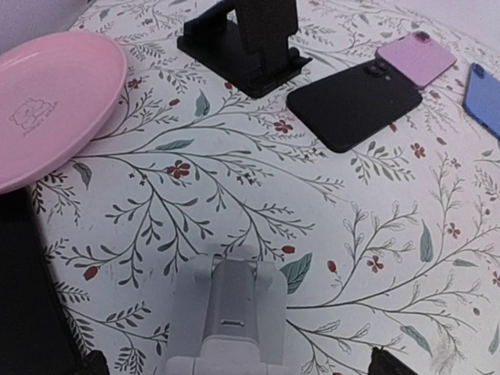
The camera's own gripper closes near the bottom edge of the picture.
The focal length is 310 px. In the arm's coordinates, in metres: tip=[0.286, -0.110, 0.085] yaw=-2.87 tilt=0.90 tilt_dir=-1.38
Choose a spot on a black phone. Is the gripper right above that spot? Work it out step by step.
Black phone: at (28, 347)
Going straight down, the gripper lands at: (239, 371)
Gap right in the image ≈ -0.124 m
Gap up in the image ≈ -0.002 m
Image right, in the arm's axes = (cos(yaw), sin(yaw)) = (cos(-2.87), sin(-2.87)) = (-0.963, -0.268)
Image up, in the arm's axes = (-sin(yaw), cos(yaw)) = (0.268, -0.963)
Move = gap right × image right + gap up × image up = -0.124 × (-0.963, -0.268) + (-0.002) × (0.268, -0.963) = (0.119, 0.035) m
New position = tip + move = (0.286, -0.110) + (0.119, 0.035) = (0.405, -0.075) m
Distance to move = √(0.119² + 0.035²) = 0.124 m
Lined up (within 0.02 m)? 0.124 ≥ 0.02, so no
